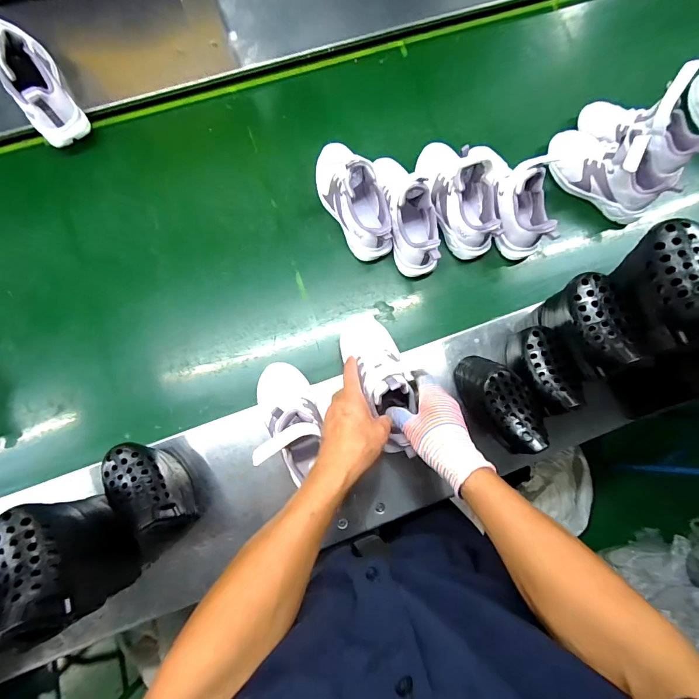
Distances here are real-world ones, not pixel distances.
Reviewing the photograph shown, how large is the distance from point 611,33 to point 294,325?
0.82 m

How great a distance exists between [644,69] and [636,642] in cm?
93.4

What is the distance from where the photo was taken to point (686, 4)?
2.450ft

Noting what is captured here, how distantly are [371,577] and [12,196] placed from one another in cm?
82.0

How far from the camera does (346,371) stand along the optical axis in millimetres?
501

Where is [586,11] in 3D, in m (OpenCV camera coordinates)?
(0.452, -0.644, 0.707)

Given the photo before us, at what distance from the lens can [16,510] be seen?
390mm

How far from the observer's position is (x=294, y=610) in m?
0.33

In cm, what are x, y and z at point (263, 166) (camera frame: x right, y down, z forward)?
(-15.2, -32.4, 65.5)

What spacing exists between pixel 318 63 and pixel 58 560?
838mm

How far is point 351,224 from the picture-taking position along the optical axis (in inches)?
23.84

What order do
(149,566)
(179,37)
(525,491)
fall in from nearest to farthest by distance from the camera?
(149,566) → (179,37) → (525,491)

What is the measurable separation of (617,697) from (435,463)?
227 mm

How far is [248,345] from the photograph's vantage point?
0.62 m

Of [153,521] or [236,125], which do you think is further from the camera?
[236,125]

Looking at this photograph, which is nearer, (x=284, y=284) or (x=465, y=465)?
(x=465, y=465)

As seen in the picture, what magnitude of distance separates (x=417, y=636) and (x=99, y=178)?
0.79 metres

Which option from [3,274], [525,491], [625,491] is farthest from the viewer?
[625,491]

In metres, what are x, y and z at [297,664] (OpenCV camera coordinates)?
(-0.038, 0.230, 0.272)

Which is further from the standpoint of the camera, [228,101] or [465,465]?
[228,101]

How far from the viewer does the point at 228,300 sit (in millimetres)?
631

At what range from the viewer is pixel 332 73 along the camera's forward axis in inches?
27.07

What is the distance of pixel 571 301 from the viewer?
492 mm
